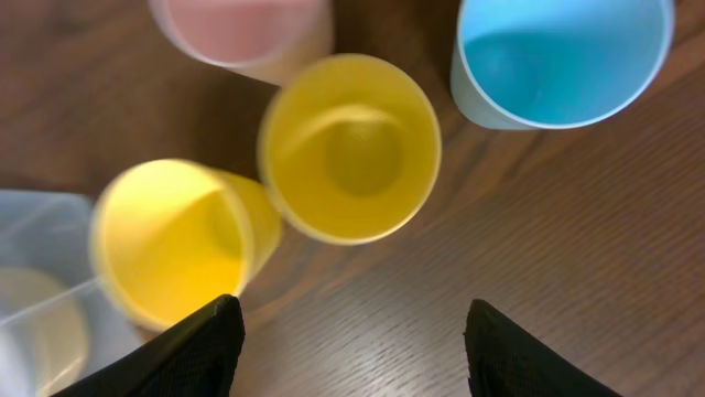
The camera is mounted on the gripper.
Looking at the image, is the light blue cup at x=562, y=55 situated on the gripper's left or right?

Right.

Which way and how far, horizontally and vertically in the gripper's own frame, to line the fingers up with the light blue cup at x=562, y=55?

Right 11.2 cm / up 6.1 cm.

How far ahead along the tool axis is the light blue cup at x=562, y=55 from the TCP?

13.1 cm.

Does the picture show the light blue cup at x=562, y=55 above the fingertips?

Yes.

